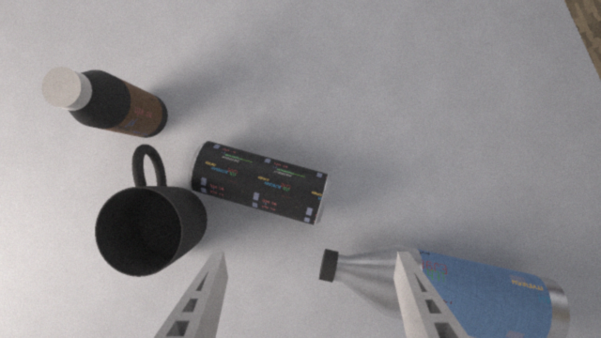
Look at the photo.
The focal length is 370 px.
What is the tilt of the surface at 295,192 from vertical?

About 88°.

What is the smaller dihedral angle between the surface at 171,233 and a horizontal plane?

About 0°.

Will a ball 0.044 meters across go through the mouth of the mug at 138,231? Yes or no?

Yes.

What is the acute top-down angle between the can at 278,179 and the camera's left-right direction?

About 16°.

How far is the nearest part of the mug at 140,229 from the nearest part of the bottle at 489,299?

About 0.126 meters.

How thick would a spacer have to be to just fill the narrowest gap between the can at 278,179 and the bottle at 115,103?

About 0.056 meters.

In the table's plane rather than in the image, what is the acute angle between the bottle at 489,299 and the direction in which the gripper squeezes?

About 12°.

